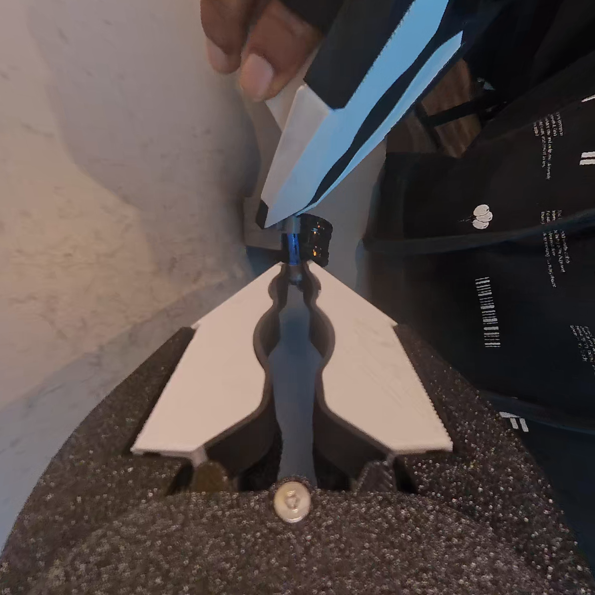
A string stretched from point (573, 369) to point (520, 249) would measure 8.0 centimeters.
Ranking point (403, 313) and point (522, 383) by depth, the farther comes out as point (403, 313).
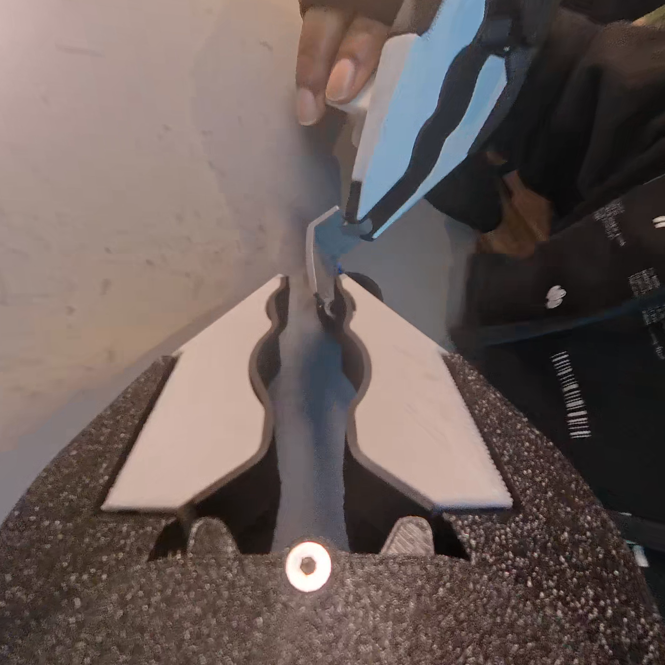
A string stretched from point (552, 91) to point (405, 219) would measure 19.2 centimeters.
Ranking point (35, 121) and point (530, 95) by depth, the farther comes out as point (530, 95).
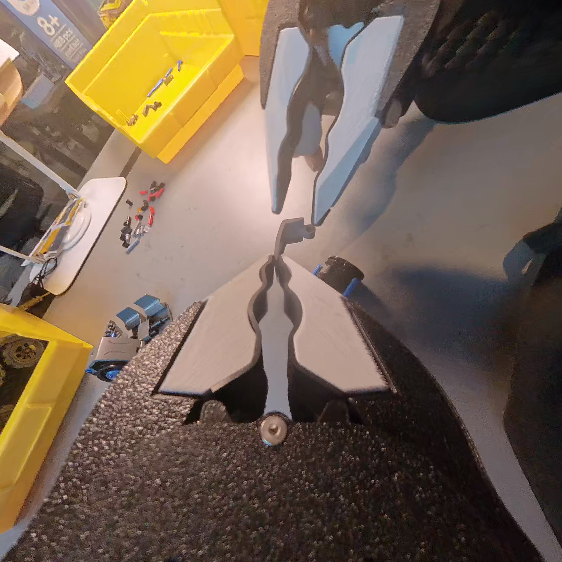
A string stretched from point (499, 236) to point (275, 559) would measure 20.4 centimeters.
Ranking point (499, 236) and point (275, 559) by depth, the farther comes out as point (499, 236).
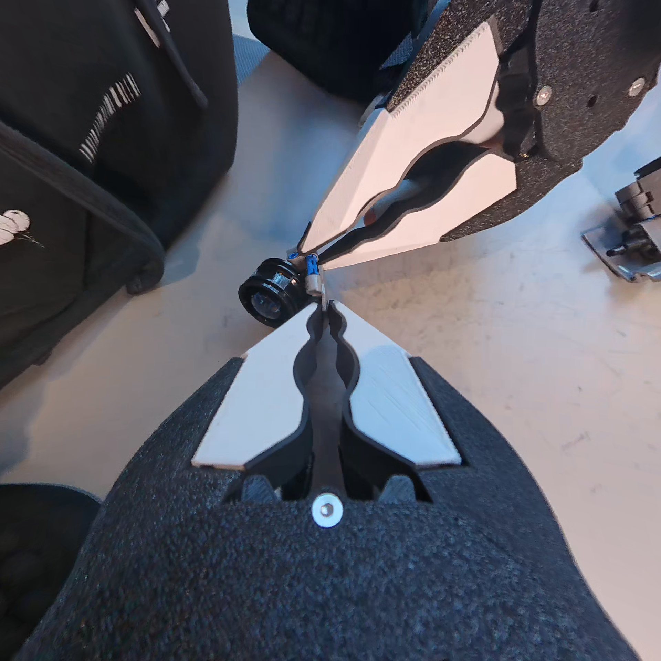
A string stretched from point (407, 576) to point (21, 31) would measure 19.5 centimeters.
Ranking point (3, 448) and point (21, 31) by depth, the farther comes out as point (3, 448).
